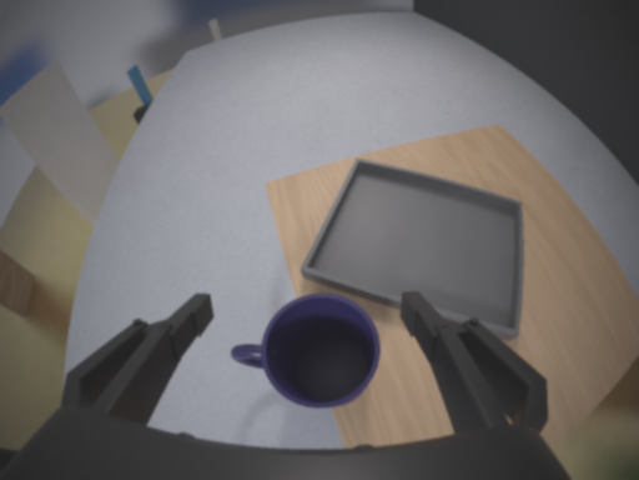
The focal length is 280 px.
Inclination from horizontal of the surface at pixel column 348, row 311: 89 deg
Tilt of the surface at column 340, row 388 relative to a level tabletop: 0 deg
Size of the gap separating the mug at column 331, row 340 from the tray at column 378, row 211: 43 millimeters
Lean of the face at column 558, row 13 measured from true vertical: 0 deg
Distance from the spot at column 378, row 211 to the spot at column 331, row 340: 160 millimeters
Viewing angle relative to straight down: 34 deg
